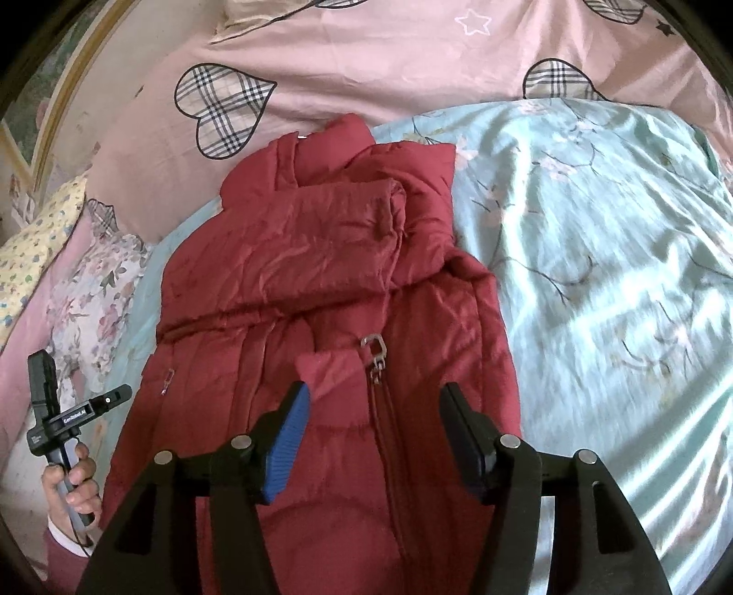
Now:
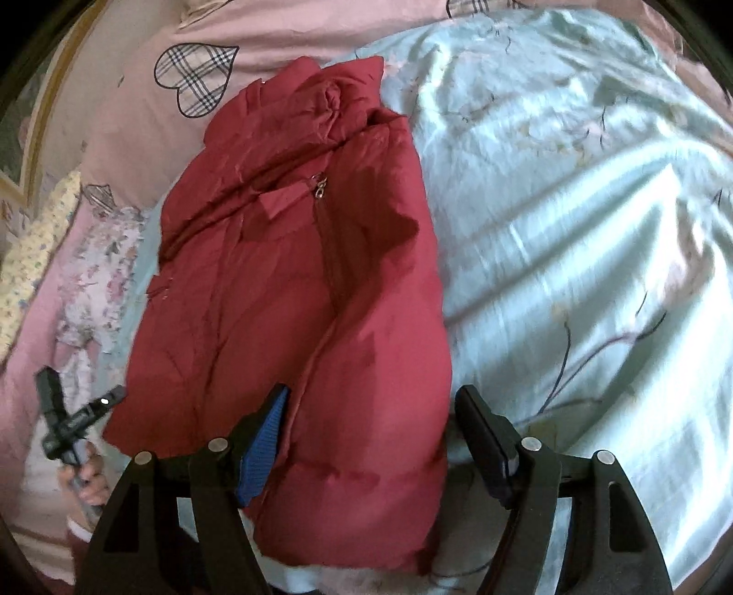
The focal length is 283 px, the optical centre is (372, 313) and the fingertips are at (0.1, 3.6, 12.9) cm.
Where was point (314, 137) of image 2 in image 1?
[375, 282]
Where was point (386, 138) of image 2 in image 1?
[479, 333]
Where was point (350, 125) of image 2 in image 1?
[421, 268]
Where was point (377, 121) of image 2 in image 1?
[456, 272]
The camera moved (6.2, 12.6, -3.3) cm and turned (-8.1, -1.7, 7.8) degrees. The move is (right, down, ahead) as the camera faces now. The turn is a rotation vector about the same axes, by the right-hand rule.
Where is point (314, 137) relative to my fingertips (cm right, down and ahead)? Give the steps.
Match in image 1: (375, 282)
Lens distortion: too large to triangulate
Estimated depth ≈ 24.8 cm
Right of the camera ≈ -5.9 cm
Down from the camera ≈ -18.3 cm
Offset = (right, down, depth) − fingertips = (-5.9, -18.3, 24.8) − (0.1, 3.6, 12.9) = (-6.0, -21.9, 11.9) cm
Between the fingers? no
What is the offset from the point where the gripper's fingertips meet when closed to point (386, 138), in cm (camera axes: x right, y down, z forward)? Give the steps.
Match in image 1: (479, 333)
Lens distortion: too large to triangulate
Estimated depth ≈ 20.6 cm
Right of the camera ≈ 1.2 cm
Down from the camera ≈ -14.8 cm
Offset = (right, down, depth) − fingertips = (1.2, -14.8, 20.6) − (0.1, 3.6, 12.9) = (1.1, -18.4, 7.7) cm
Between the fingers? no
